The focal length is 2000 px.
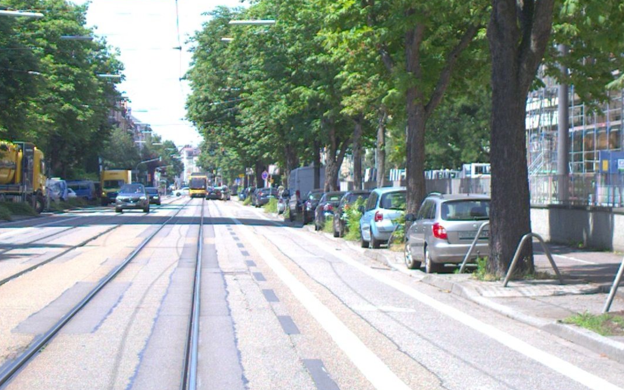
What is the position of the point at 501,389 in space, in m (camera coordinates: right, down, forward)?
(1.45, 1.48, 15.40)

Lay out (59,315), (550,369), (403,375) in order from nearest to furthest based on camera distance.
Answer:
(403,375)
(550,369)
(59,315)

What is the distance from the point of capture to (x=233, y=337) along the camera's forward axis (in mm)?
19798

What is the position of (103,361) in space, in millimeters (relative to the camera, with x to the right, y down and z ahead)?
(-1774, 1406, 16979)

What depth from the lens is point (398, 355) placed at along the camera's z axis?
18160 mm

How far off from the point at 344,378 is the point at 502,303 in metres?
12.6

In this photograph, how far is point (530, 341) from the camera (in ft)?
67.7

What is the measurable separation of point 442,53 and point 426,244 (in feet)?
27.7

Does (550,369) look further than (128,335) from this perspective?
No

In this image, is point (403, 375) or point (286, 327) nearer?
point (403, 375)

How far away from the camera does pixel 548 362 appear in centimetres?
1816

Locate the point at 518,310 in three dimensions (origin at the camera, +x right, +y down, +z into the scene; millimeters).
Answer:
(2705, 1500, 26365)

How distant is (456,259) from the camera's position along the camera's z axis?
36.8 metres

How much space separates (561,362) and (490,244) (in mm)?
18471

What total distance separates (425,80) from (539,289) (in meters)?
15.9

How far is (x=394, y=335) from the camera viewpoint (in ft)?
67.9

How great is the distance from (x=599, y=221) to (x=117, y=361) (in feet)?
101

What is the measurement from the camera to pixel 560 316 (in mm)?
24917

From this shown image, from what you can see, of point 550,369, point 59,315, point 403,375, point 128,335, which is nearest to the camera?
point 403,375

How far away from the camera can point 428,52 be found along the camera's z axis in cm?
4542

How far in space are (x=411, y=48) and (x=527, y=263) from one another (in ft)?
53.9

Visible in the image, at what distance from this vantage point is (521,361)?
18.0 m

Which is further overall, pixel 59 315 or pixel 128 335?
pixel 59 315
